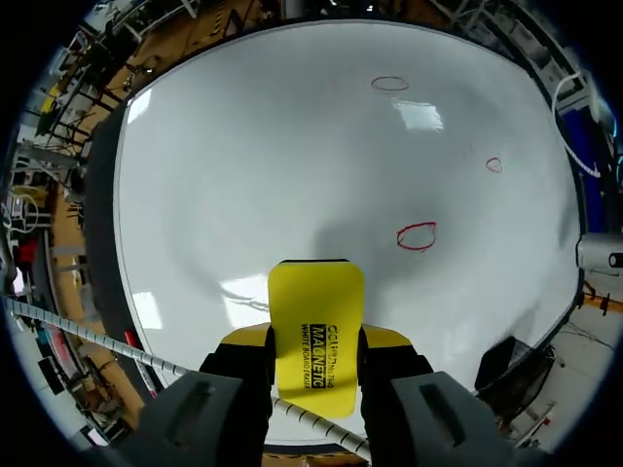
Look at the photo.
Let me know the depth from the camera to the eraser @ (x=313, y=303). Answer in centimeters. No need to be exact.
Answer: Roughly 9 centimeters.
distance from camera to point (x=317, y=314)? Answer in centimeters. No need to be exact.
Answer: It's about 9 centimeters away.
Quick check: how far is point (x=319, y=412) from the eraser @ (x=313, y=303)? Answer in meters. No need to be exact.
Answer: It's about 0.07 meters.
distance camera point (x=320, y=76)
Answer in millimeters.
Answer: I'd say 170 millimeters.
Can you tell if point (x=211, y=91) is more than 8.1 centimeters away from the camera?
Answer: Yes.
